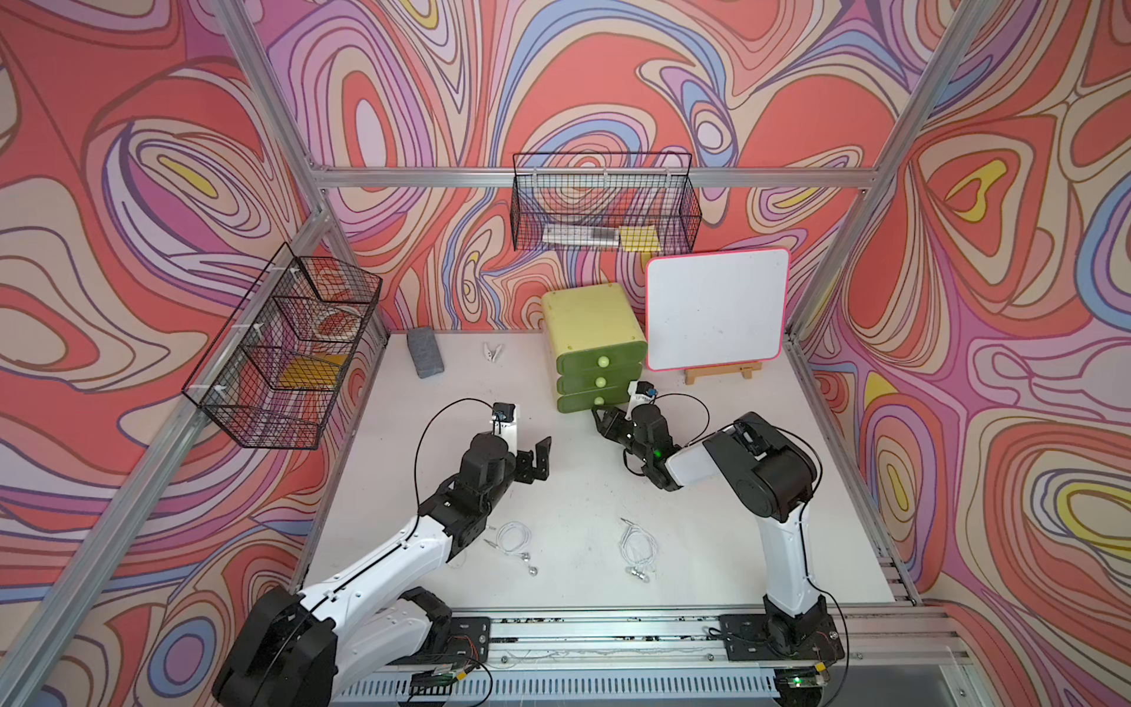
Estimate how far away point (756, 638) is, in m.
0.748
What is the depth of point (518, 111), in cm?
83.9
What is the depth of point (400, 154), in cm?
88.6
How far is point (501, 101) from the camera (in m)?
0.822
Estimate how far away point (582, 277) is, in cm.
112.9
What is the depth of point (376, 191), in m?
0.946
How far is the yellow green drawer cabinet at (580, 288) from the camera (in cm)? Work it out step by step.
Opposite edges: (542, 294), (618, 283)
Physical span: about 17.4 cm
Span in the image = sqrt((618 - 542)^2 + (294 - 283)^2) = 77 px
Focal length: about 430 px
Depth = focal length * physical span / span in the image = 430 * 17.4 / 77 = 97.2 cm
